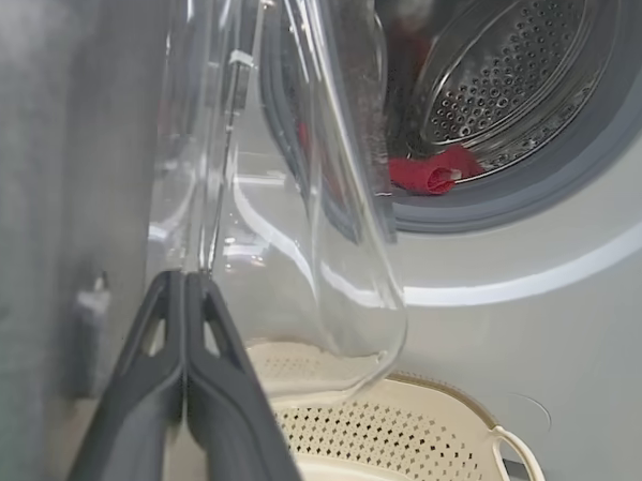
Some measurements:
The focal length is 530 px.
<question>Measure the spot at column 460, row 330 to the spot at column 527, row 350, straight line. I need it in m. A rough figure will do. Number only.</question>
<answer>0.07</answer>
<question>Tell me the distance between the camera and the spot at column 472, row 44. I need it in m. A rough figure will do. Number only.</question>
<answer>0.71</answer>
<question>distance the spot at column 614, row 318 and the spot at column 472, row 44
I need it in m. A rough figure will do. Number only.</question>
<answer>0.36</answer>
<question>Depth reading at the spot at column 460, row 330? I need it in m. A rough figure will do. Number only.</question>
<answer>0.57</answer>
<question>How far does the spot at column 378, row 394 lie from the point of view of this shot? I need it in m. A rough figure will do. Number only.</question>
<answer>0.59</answer>
